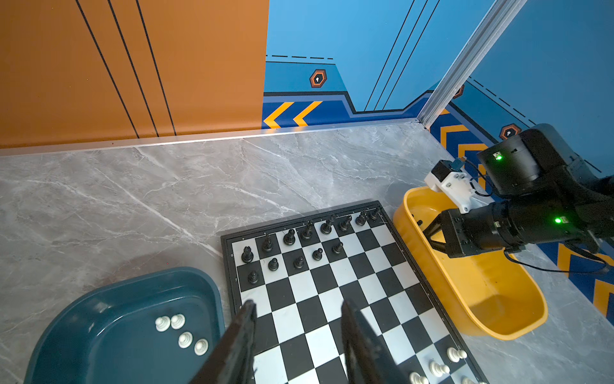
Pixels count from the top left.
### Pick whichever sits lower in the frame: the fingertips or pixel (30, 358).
Pixel (30, 358)

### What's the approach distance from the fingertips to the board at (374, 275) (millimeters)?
Roughly 194 mm

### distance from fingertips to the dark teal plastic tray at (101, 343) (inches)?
Roughly 12.2 in

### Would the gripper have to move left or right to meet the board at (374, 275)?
Right

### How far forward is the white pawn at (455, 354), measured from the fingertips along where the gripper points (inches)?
Roughly 4.3 in

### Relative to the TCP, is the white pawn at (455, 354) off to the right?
Yes

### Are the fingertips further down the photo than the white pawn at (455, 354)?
No

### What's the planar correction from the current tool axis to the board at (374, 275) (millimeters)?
127 mm to the right and 192 mm down

